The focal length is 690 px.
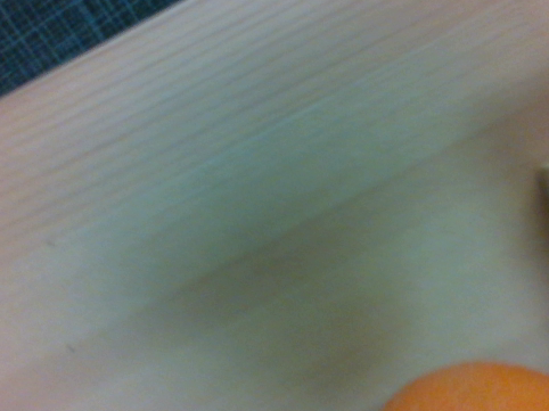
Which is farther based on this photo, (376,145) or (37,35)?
(37,35)

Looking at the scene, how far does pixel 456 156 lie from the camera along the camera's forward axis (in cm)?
20.2

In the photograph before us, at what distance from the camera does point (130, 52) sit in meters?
0.195

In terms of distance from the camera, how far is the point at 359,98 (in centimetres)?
19.9

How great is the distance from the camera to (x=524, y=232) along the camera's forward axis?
0.678ft

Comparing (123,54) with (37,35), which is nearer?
(123,54)

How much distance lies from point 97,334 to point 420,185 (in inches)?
4.17

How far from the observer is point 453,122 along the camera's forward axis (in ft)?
0.658

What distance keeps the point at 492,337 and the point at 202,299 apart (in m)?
0.089

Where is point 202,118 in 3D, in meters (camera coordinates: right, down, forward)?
(-0.021, -0.025, 0.199)

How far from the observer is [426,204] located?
205 millimetres

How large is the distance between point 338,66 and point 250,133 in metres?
0.032

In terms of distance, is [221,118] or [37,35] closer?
[221,118]

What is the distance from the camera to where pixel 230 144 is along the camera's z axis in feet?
0.657

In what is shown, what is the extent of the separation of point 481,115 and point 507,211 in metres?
0.030

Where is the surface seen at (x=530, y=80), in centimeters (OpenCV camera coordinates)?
(7.4, -3.6, 19.9)

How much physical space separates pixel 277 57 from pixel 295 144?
0.083ft

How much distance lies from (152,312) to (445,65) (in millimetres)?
113

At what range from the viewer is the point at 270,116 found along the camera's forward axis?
0.199 metres

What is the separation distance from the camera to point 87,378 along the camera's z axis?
211mm

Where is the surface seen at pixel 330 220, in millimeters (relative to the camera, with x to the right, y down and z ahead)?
(17, 4, 205)
